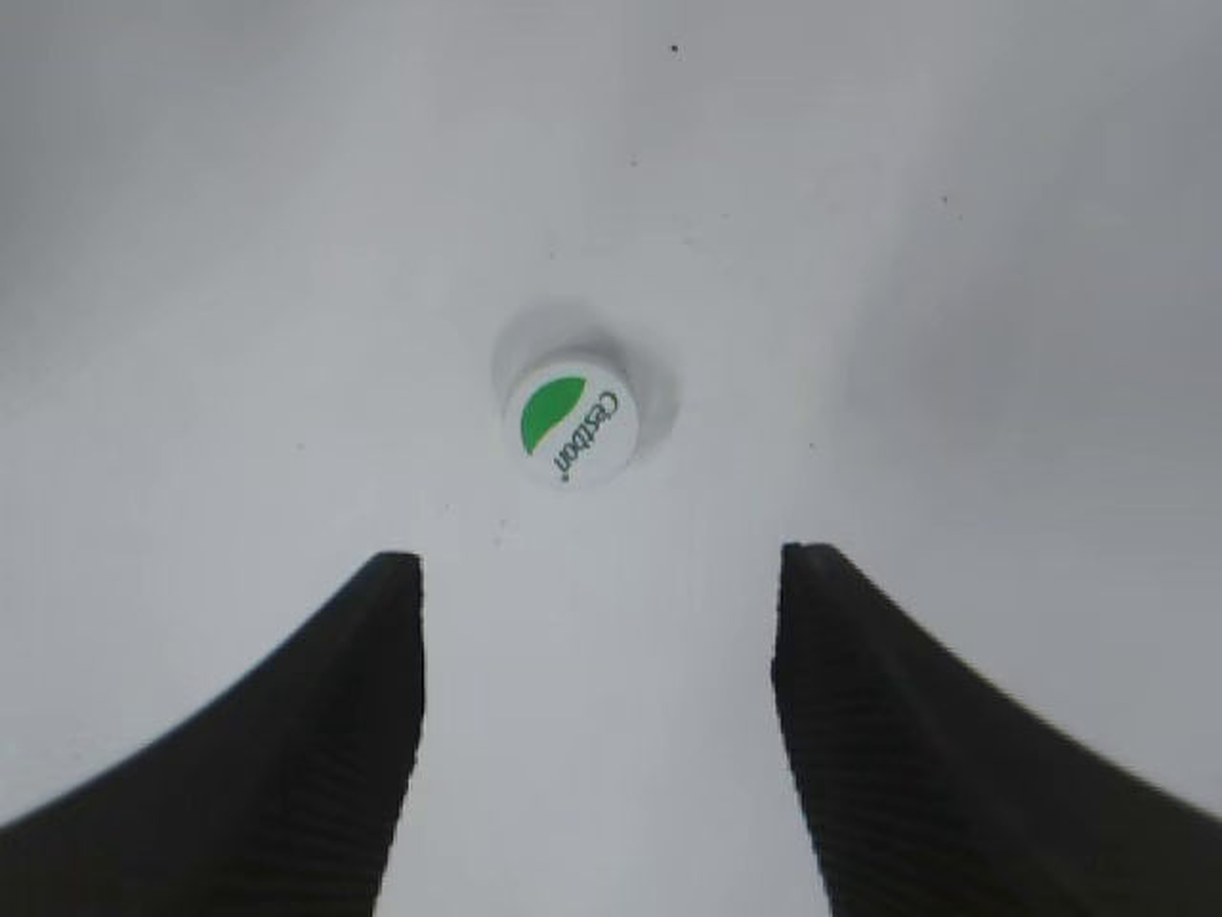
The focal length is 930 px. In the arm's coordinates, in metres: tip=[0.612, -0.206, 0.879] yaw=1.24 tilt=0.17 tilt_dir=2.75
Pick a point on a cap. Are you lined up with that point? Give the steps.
Cap: pixel (569, 426)
Spot straight below the gripper: (594, 443)
Error right in the image ≈ -0.006 m
Error up in the image ≈ 0.004 m
Image right, in the arm's axes = (cos(yaw), sin(yaw)) = (cos(1.24), sin(1.24)) = (0.325, 0.946)
Image up, in the arm's axes = (-sin(yaw), cos(yaw)) = (-0.946, 0.325)
Move = error right × image right + error up × image up = -0.006 × (0.325, 0.946) + 0.004 × (-0.946, 0.325) = (-0.006, -0.004) m
Goal = tip + move = (0.612, -0.206) + (-0.006, -0.004) = (0.606, -0.210) m
Distance to move = √((-0.006)² + (-0.004)²) = 0.007 m
Lined up (within 0.02 m)? 0.007 < 0.02, so yes
